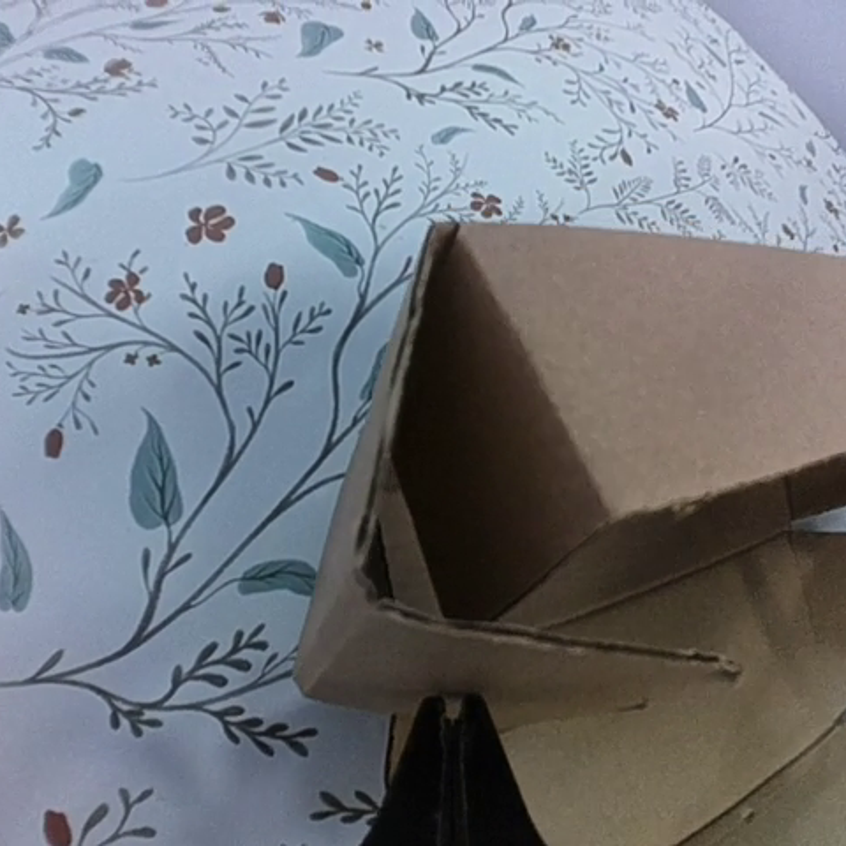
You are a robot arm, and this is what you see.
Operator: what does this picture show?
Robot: a brown cardboard box sits on a white surface with a leaf and flower pattern, with a dark gripper tip at the bottom edge.
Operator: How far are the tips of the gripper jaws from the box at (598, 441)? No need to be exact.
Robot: The gap between the jaw tips and the box at (598, 441) is about 0.06 m.
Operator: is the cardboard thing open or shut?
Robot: it's open, so you can see inside it.
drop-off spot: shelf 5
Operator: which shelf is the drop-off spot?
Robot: shelf 5
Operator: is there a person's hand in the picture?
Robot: no, there isn't
